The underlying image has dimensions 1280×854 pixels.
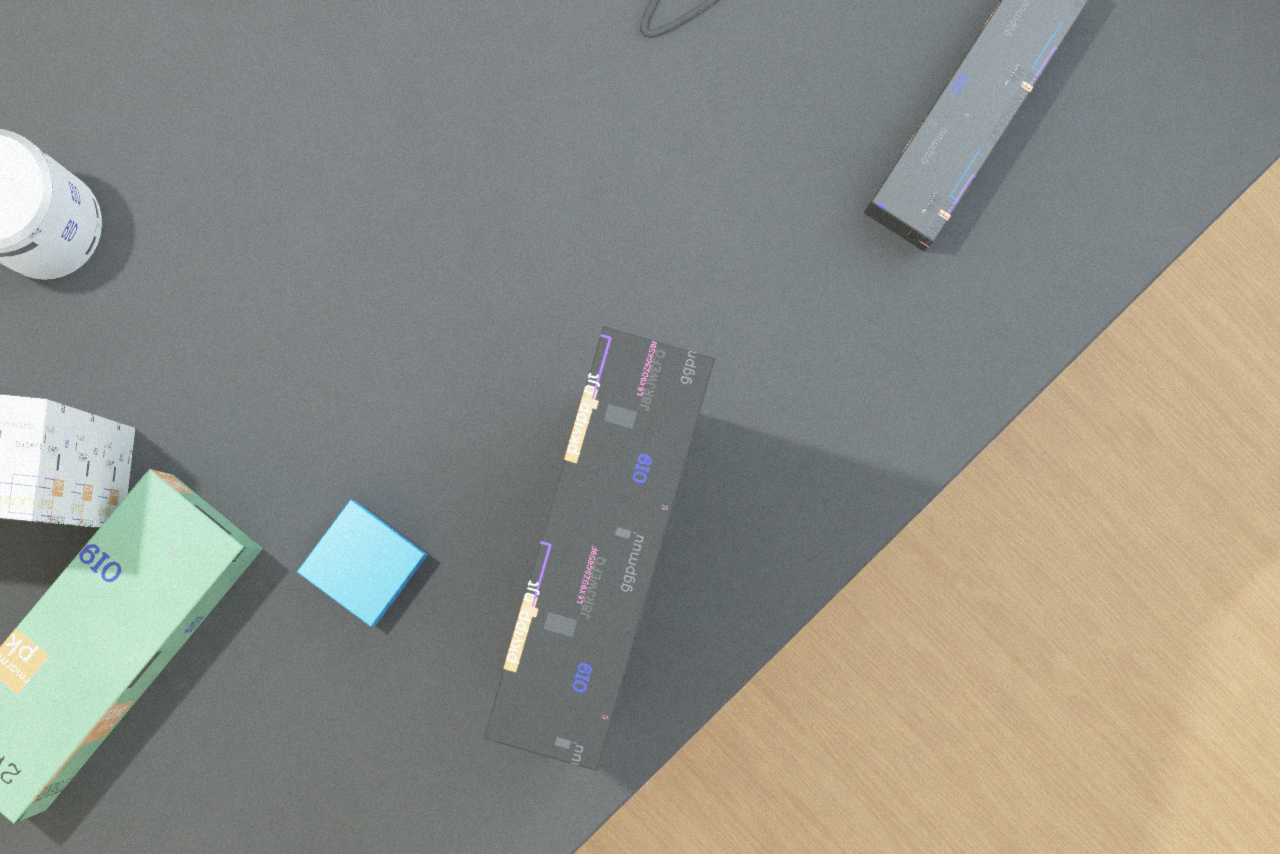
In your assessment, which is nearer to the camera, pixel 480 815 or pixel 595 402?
pixel 595 402

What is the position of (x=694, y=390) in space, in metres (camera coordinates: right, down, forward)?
(0.025, -0.017, 0.955)

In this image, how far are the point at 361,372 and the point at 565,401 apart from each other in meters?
0.122

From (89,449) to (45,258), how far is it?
12.4 cm

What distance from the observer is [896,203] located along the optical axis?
4.018 feet

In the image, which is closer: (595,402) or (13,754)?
(595,402)

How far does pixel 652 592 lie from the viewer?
1.243 metres

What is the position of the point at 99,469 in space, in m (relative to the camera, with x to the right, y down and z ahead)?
(-0.299, 0.024, 1.166)

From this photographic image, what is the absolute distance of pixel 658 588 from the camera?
1.243 metres

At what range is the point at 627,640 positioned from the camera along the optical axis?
0.946m

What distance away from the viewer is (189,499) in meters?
1.185

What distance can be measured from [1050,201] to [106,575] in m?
0.593

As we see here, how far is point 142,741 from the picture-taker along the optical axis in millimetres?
1231

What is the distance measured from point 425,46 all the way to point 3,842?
530 millimetres

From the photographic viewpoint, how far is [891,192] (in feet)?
4.019

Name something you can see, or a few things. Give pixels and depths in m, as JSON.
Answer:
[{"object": "box", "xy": [599, 549], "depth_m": 0.949}]

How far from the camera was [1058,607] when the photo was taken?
6.223 feet

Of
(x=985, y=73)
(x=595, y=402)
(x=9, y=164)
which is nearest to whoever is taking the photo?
(x=595, y=402)
